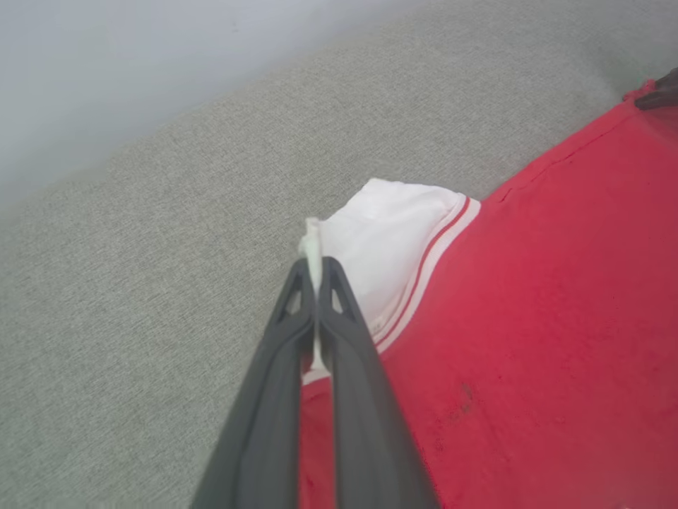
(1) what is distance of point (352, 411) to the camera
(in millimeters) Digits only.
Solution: 64
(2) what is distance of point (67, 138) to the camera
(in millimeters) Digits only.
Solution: 399
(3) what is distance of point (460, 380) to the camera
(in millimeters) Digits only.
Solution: 198
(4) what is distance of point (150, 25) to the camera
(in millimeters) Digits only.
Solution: 362
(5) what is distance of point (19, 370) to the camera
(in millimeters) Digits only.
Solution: 195
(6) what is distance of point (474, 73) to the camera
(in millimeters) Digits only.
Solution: 305
